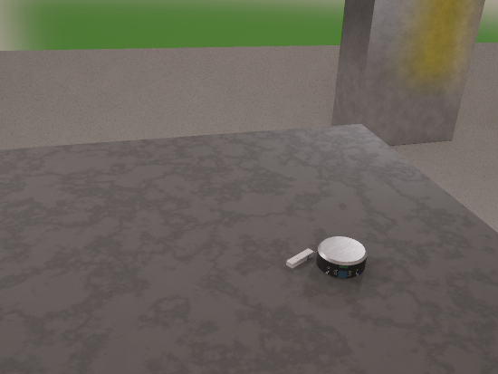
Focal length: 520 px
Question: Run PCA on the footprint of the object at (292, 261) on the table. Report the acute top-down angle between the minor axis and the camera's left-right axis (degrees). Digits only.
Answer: 46

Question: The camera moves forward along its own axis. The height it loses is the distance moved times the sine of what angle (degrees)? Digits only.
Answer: 28

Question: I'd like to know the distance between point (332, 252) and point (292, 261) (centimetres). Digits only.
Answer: 7.0

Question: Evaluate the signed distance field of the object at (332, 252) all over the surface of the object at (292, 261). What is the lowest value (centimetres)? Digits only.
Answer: 0.8

